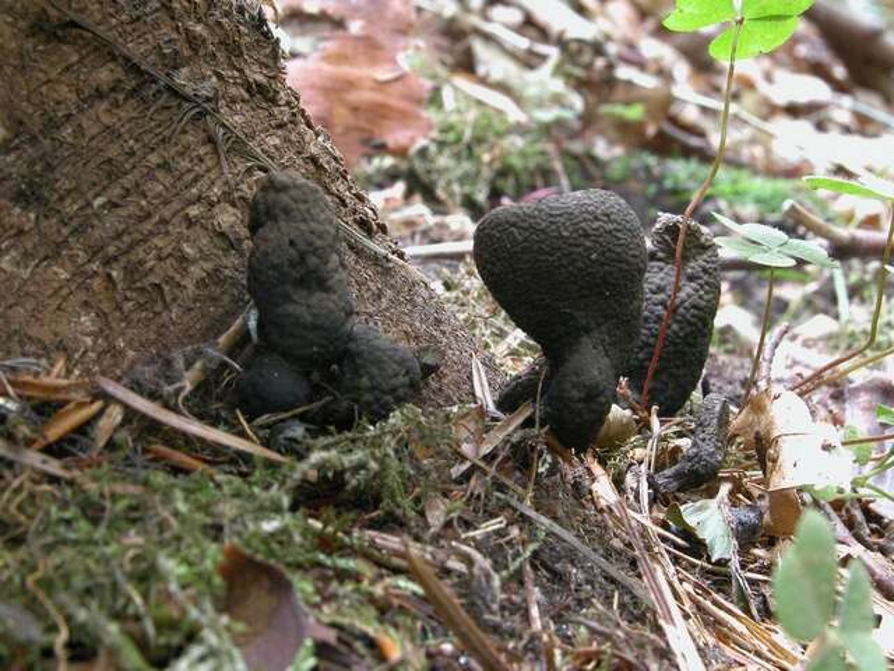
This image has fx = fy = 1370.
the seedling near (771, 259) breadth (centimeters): 2.8
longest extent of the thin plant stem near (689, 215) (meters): 0.087
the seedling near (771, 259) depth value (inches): 11.8
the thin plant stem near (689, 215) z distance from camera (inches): 11.5
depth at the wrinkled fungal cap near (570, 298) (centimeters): 26.8
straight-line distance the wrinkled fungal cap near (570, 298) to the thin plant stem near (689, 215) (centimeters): 4.1
